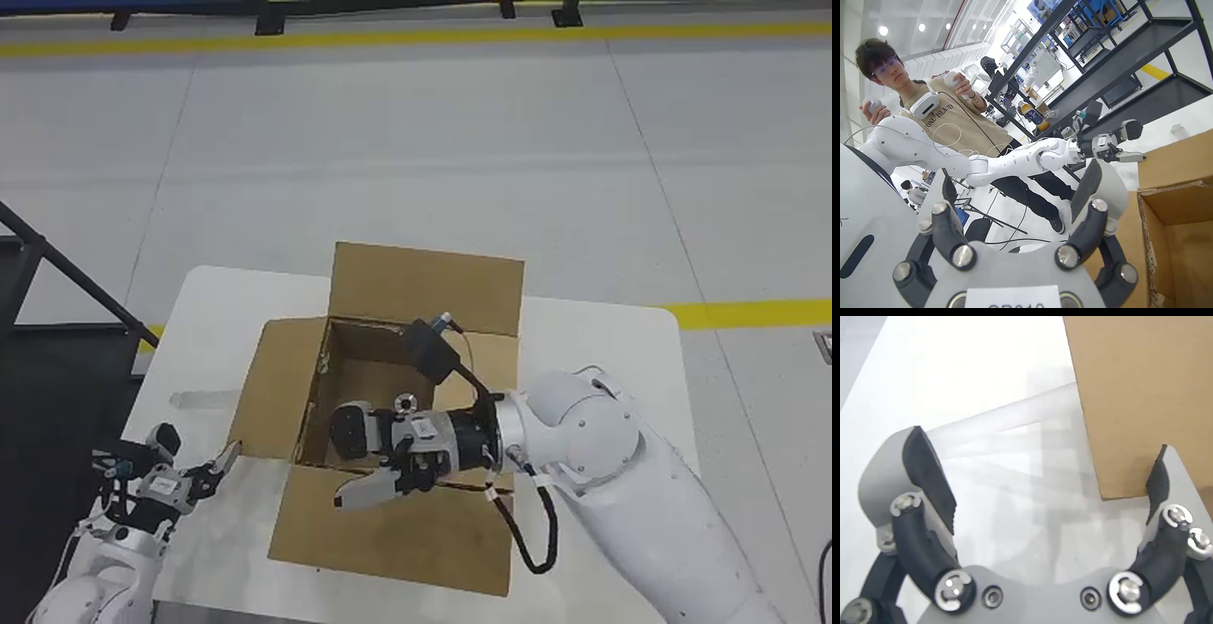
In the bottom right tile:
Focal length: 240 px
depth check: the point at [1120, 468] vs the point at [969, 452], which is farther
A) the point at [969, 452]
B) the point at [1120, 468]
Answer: A
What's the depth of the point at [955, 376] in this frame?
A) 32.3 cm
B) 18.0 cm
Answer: A
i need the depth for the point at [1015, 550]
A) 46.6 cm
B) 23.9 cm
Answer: B
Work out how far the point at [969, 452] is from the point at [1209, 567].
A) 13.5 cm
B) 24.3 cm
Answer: B
